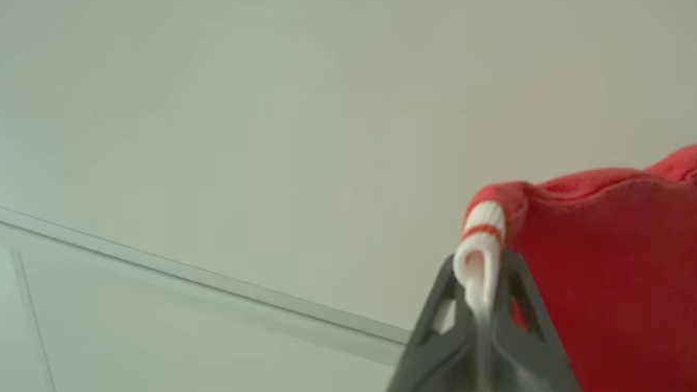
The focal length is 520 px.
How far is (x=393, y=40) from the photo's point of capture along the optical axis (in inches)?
18.99

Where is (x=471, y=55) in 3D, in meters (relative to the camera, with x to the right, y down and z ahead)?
(0.110, -0.128, 0.463)

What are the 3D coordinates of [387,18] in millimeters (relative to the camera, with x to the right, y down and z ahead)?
(36, -159, 476)

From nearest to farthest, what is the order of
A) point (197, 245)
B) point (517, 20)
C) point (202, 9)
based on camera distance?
point (517, 20), point (202, 9), point (197, 245)

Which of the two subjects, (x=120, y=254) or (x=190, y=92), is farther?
(x=120, y=254)

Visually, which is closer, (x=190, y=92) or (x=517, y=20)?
(x=517, y=20)

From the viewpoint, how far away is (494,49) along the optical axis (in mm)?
454

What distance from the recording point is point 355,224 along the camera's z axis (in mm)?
585

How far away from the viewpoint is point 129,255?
0.697 m

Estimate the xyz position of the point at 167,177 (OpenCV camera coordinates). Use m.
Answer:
(-0.194, -0.019, 0.632)

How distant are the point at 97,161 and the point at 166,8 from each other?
20.2 centimetres

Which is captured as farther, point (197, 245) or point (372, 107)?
point (197, 245)

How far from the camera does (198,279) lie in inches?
26.91

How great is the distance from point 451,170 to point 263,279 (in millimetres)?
276

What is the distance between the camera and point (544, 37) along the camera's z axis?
1.425ft

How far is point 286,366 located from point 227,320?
3.77 inches

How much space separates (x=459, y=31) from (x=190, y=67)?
0.272 meters

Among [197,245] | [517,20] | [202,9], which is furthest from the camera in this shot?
[197,245]

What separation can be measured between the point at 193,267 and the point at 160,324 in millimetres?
107

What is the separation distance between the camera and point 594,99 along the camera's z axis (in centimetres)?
44.3

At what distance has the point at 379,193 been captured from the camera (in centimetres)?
55.8

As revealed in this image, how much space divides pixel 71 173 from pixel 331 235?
0.304 m

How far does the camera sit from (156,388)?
0.789 meters
